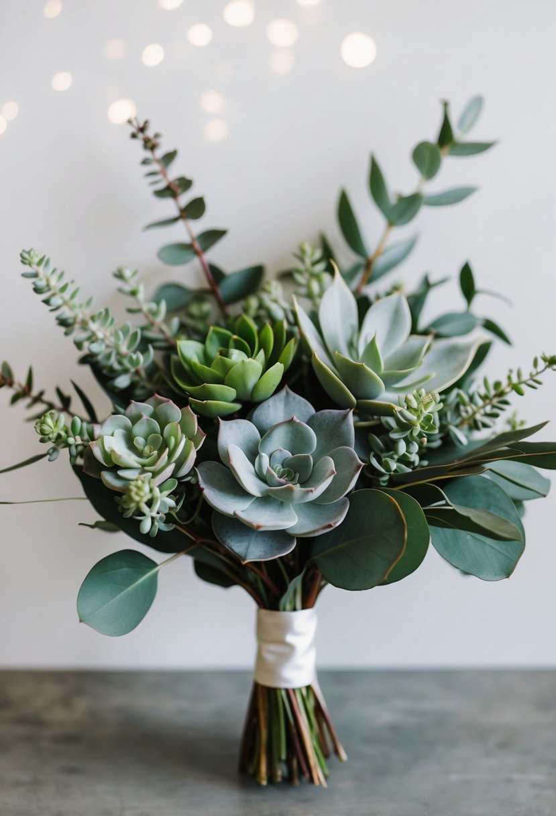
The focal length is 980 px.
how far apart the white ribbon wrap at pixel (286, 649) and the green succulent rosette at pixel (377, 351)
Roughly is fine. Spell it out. Twenty centimetres.
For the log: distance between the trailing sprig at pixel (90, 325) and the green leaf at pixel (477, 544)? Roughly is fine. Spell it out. Twenty-seven centimetres.
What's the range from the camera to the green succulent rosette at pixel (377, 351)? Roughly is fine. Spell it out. Fifty-nine centimetres.
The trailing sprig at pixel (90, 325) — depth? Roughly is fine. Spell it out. Sixty-two centimetres.
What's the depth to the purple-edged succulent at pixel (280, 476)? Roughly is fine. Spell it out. Fifty-six centimetres.
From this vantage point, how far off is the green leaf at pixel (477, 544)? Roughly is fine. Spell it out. Fifty-eight centimetres.
